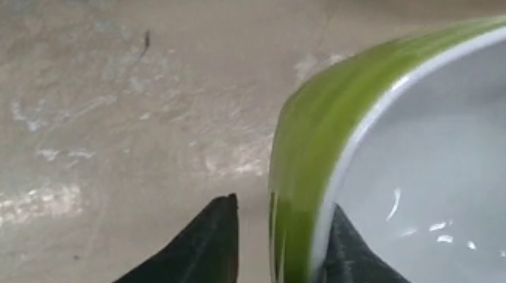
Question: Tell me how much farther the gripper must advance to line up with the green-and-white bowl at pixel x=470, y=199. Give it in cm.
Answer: Roughly 2cm

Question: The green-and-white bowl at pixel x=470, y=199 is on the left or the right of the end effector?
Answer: Right

